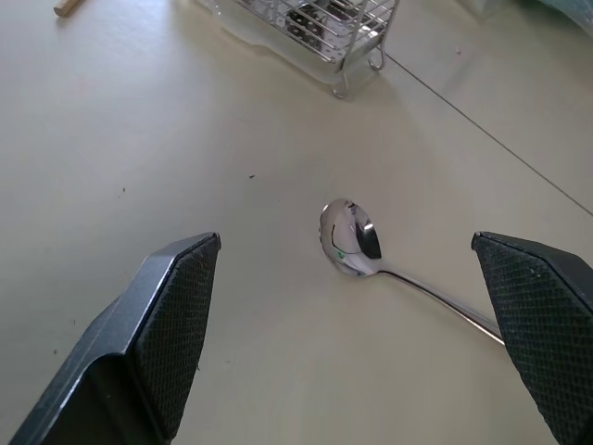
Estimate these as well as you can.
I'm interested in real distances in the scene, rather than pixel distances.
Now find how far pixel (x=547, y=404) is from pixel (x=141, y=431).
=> 8 cm
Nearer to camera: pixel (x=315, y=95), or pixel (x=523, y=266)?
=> pixel (x=523, y=266)
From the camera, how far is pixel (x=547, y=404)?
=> 7 cm
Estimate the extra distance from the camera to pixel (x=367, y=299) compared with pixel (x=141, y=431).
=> 14 cm
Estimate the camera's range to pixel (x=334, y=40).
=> 28 cm
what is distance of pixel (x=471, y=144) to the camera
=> 30 cm
